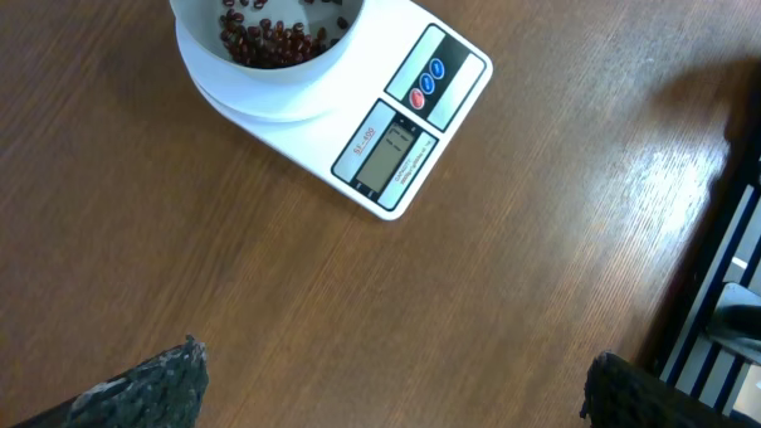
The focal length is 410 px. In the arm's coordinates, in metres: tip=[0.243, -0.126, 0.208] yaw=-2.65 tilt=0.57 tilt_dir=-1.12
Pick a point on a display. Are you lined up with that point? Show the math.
Display: pixel (395, 144)
Where the gripper would land: (393, 303)
Offset right in the picture ≈ 0.001 m
Offset up in the picture ≈ 0.120 m
Picture right, in the arm's axes = (cos(yaw), sin(yaw)) = (cos(-2.65), sin(-2.65)) = (-0.882, -0.472)
Picture up, in the arm's axes = (-sin(yaw), cos(yaw)) = (0.472, -0.882)
Move = offset right * picture right + offset up * picture up = 0.001 * (-0.882, -0.472) + 0.120 * (0.472, -0.882) = (0.056, -0.106) m
Goal = tip + move = (0.243, -0.126) + (0.056, -0.106) = (0.299, -0.232) m
Length of the move = sqrt(0.056^2 + (-0.106)^2) = 0.120 m
Lined up (within 0.02 m)? 0.120 >= 0.02, so no
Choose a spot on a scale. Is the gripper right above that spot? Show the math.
Scale: pixel (361, 121)
Where the gripper would land: (393, 303)
Offset right in the picture ≈ -0.025 m
Offset up in the picture ≈ 0.135 m
Picture right, in the arm's axes = (cos(yaw), sin(yaw)) = (cos(-2.65), sin(-2.65)) = (-0.882, -0.472)
Picture up, in the arm's axes = (-sin(yaw), cos(yaw)) = (0.472, -0.882)
Move = offset right * picture right + offset up * picture up = -0.025 * (-0.882, -0.472) + 0.135 * (0.472, -0.882) = (0.086, -0.107) m
Goal = tip + move = (0.243, -0.126) + (0.086, -0.107) = (0.329, -0.233) m
Length of the move = sqrt(0.086^2 + (-0.107)^2) = 0.137 m
Lined up (within 0.02 m)? 0.137 >= 0.02, so no
